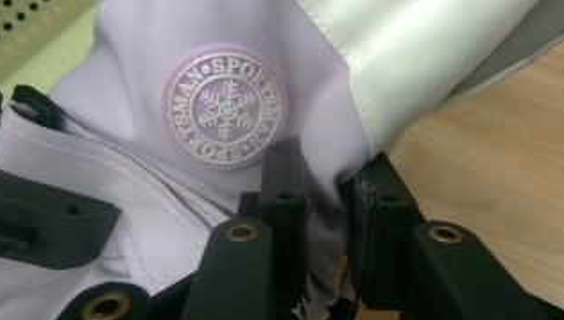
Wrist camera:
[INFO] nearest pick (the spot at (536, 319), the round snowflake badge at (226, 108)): the spot at (536, 319)
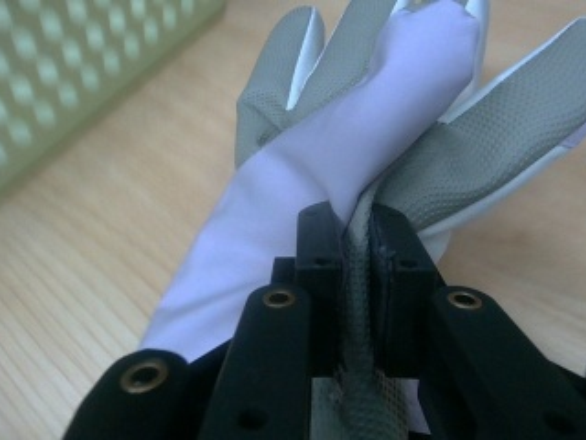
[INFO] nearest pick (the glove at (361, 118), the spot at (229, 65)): the glove at (361, 118)
